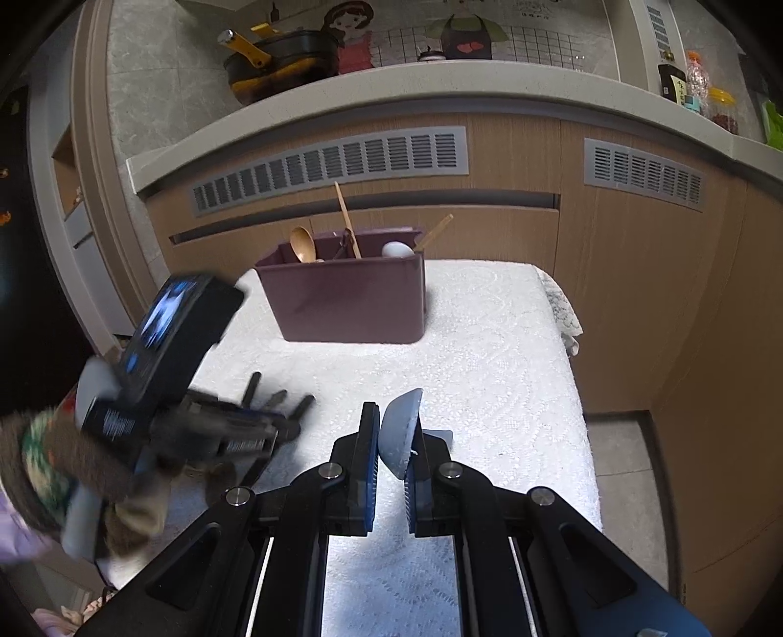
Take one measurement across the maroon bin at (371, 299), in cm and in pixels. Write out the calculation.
Actual size ≈ 13.2 cm
Edge pixels: (338, 232), (342, 342)
Size in the image = sqrt((342 - 338)^2 + (342 - 232)^2) = 110 px
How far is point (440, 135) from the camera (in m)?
0.388
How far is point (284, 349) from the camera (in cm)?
35.7
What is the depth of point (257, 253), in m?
0.594
